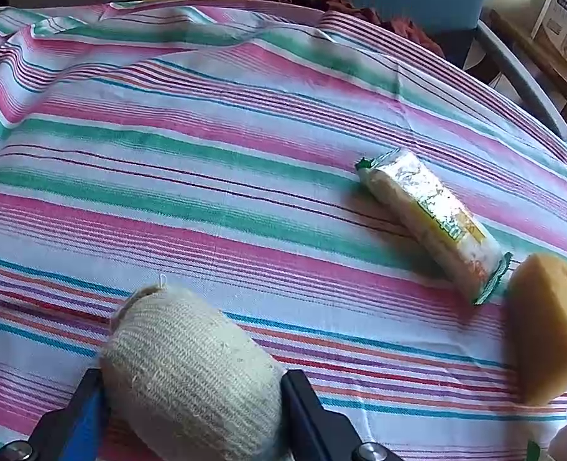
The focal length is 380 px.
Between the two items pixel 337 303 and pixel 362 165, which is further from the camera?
pixel 362 165

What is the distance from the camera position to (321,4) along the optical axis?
48.6 cm

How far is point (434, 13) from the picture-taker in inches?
27.94

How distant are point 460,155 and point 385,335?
191 mm

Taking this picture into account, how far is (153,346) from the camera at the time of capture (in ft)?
0.321

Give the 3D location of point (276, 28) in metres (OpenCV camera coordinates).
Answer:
(0.003, -0.167, 0.286)

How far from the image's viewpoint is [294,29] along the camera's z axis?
0.288 m

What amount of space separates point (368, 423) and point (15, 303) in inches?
6.34

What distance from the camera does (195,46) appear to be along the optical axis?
0.274m

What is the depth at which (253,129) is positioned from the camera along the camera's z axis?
0.237 m

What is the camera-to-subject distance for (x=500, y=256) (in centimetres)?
21.0

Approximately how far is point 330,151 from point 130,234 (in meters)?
0.137

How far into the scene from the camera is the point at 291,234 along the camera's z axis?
194 millimetres

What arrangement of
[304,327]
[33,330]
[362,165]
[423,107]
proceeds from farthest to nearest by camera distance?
[423,107], [362,165], [304,327], [33,330]

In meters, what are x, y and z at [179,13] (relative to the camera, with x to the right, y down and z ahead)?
(-0.078, -0.191, 0.286)

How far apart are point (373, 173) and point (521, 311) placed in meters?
0.120

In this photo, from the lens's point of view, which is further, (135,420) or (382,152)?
(382,152)

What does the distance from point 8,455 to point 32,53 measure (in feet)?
1.033

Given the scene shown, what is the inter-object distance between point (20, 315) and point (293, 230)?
13.6 cm

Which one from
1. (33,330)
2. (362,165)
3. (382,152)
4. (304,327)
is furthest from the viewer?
(382,152)

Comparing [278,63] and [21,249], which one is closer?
[21,249]

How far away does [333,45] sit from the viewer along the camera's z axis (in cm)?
29.3

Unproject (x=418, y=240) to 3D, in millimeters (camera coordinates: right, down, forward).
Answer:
(79, 4, 214)
